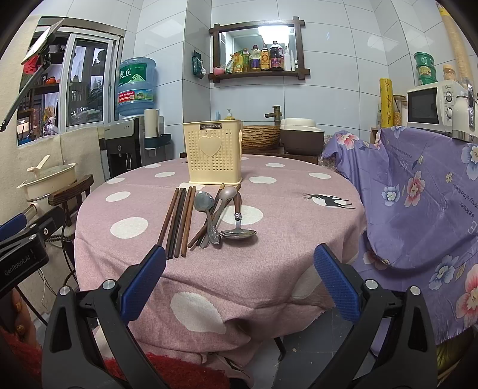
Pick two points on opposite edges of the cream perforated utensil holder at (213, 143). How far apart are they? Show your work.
Actual size ≈ 13.6 cm
Edge pixels: (186, 152), (241, 152)
Apparent size = 241 − 186 = 55 px
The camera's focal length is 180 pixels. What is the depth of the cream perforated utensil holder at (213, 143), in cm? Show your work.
Depth = focal length × actual size ÷ apparent size = 180 × 13.6 ÷ 55 = 44.5 cm
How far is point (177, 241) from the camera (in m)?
0.226
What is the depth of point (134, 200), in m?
0.363
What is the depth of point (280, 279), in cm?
18.1
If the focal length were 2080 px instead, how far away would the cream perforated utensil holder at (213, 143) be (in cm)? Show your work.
Depth = focal length × actual size ÷ apparent size = 2080 × 13.6 ÷ 55 = 514.3 cm
